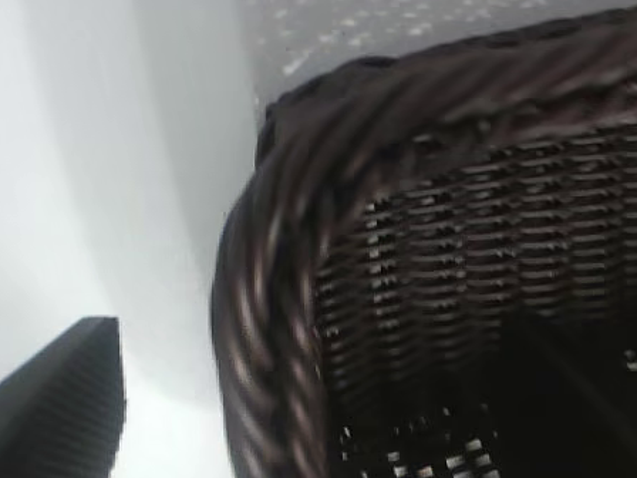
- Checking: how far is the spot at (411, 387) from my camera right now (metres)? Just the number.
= 0.251
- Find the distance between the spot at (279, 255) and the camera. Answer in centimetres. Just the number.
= 11.0
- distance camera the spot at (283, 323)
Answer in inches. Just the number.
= 4.5
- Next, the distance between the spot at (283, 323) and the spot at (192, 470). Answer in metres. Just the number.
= 0.155
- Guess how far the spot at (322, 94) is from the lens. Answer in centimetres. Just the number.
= 20.1
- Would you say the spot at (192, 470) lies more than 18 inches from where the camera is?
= no
